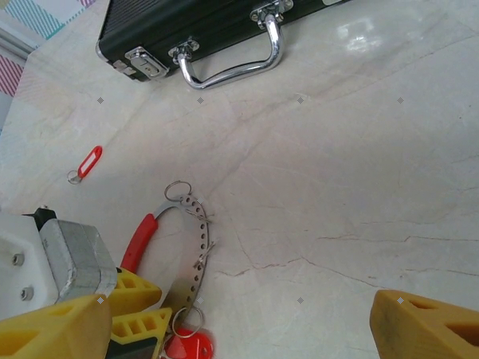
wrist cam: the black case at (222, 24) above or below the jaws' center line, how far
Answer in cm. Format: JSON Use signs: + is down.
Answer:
{"down_cm": -8.4}
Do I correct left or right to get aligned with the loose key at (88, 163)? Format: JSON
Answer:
{"answer": "left"}
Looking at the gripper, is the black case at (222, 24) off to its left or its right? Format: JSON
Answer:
{"answer": "left"}
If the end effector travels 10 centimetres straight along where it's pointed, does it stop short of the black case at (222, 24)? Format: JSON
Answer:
{"answer": true}
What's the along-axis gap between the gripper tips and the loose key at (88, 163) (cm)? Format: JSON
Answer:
{"answer_cm": 30.1}
